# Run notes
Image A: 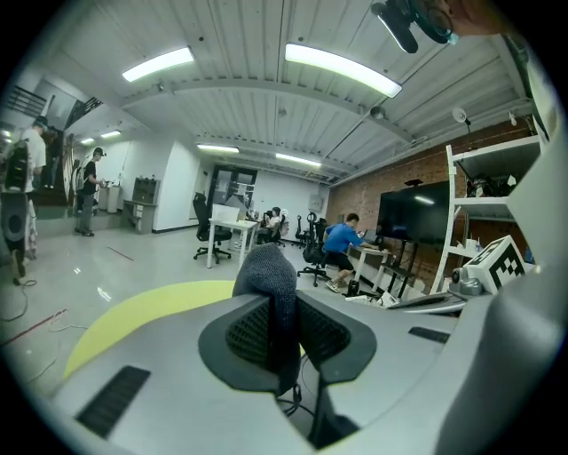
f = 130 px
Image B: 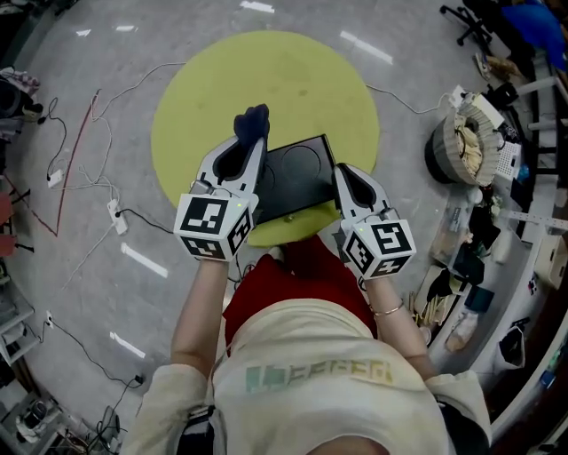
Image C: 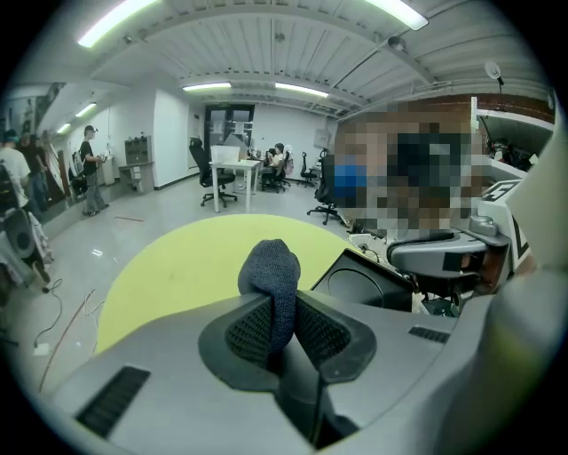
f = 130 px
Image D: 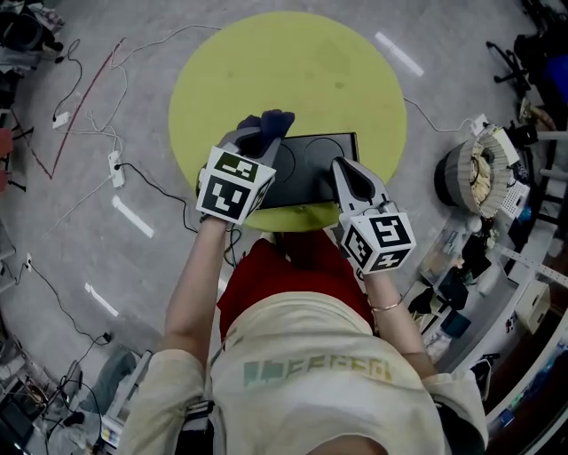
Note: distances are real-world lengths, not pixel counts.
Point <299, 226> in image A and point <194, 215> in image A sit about 12.9 ft from each other.
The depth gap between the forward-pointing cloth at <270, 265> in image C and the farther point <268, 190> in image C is 10.9 ft.
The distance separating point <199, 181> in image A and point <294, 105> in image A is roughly 13.1 ft.
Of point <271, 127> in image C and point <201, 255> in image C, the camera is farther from point <271, 127> in image C.
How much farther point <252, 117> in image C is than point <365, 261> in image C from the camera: 12.9 ft.
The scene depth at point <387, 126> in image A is 5.3 ft.
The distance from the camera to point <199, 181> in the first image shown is 14.0 ft.
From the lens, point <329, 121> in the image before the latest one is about 13.9 ft away.
